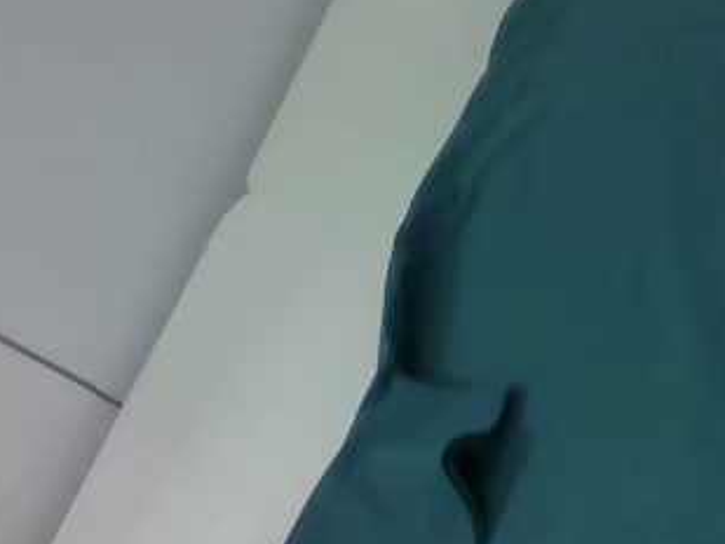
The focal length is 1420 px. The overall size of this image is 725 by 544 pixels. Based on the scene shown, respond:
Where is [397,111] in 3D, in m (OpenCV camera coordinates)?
(0.020, -0.092, 0.804)

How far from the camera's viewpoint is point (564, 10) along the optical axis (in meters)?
0.689

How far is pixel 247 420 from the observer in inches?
29.54

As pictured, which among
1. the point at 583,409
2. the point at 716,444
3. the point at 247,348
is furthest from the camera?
the point at 247,348

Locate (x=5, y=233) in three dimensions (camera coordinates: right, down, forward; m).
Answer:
(-0.220, -0.024, 0.890)

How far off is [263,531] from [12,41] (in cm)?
38.5

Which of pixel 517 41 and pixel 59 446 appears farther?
pixel 59 446

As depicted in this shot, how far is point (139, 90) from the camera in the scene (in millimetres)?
935

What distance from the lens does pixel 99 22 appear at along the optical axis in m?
0.922

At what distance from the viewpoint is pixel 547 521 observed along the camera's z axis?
503 mm

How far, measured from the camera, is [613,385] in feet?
1.678

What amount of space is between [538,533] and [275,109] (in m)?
0.535

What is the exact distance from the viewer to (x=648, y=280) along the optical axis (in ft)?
1.725

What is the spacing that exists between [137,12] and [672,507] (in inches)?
23.27

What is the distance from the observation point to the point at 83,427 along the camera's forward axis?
0.914m

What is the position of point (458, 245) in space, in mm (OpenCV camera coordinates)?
(44, -12, 655)

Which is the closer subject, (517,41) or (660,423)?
(660,423)

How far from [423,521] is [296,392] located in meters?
0.179

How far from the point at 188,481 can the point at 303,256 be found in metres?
0.138

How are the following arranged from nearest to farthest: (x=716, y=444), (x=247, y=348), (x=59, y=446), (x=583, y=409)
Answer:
(x=716, y=444) < (x=583, y=409) < (x=247, y=348) < (x=59, y=446)

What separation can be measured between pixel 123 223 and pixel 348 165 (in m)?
0.184

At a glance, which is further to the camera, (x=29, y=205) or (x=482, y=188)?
(x=29, y=205)

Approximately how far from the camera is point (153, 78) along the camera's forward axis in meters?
0.940
